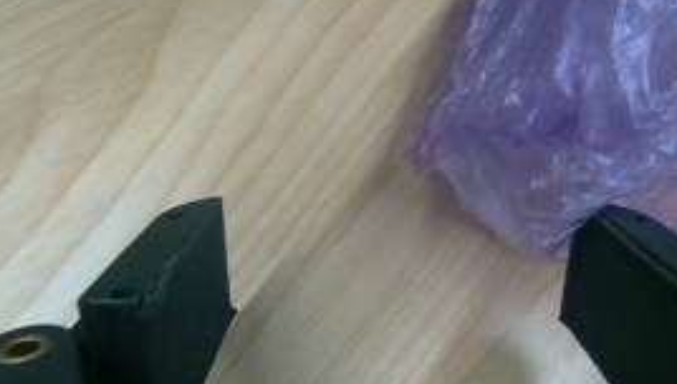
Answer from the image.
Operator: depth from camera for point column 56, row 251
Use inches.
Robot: 4.6 inches
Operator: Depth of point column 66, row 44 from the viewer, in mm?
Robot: 148 millimeters
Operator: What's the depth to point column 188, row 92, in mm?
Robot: 143 millimeters
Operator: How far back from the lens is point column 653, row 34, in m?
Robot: 0.098 meters
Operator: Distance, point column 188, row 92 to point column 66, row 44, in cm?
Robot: 3.6 centimeters
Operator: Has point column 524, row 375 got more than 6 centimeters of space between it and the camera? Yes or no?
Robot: Yes
